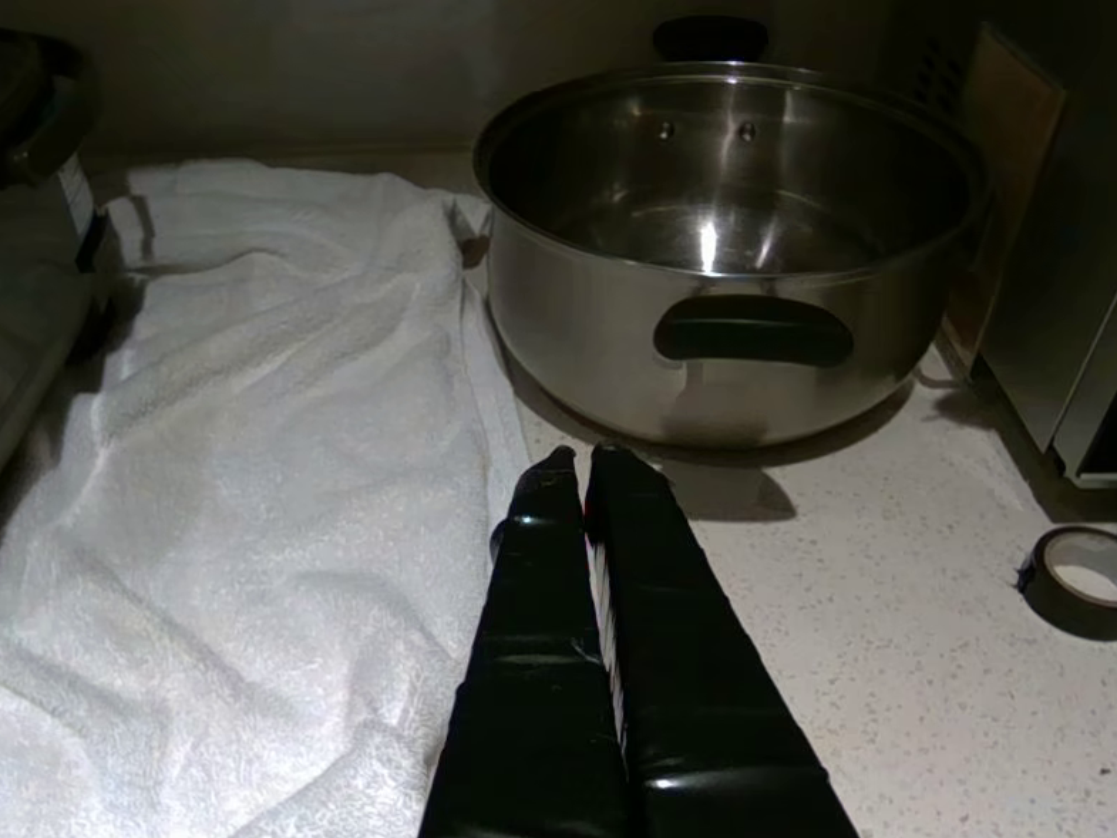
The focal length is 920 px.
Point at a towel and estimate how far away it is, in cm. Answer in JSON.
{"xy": [205, 568], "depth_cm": 41.0}
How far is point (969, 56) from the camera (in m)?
0.50
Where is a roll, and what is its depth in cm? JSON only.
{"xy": [1090, 578], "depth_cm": 40.0}
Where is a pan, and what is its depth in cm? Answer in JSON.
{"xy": [730, 248], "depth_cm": 55.3}
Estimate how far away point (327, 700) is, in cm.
35.8
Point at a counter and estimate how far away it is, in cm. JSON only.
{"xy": [1029, 797], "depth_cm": 33.2}
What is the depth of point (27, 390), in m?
0.42
